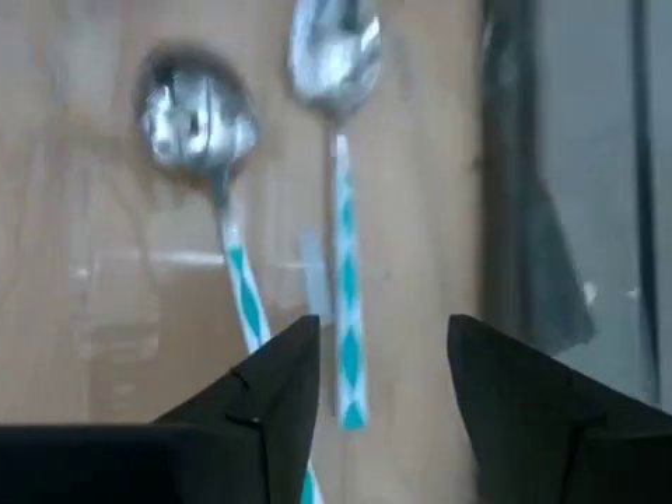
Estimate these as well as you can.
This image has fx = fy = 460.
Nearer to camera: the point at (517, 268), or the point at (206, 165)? The point at (206, 165)
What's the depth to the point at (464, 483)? ~19.9 cm
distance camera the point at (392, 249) ~20.3 cm
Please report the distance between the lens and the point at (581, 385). ~6.8 cm
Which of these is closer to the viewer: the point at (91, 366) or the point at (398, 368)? The point at (91, 366)
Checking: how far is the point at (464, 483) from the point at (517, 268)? ~10.2 cm
